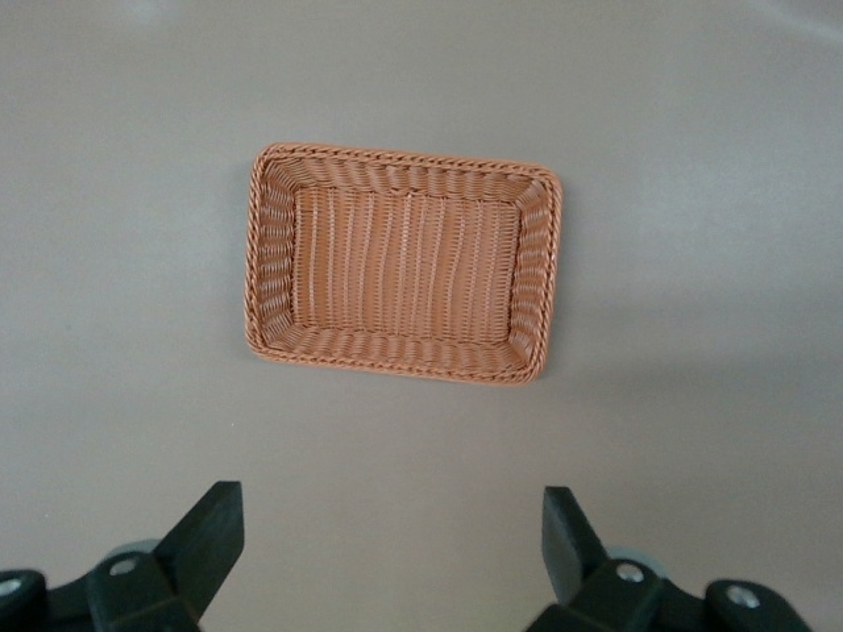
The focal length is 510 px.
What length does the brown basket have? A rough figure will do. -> 345 mm
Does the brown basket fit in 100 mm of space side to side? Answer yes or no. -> no
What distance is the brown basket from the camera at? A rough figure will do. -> 552 mm
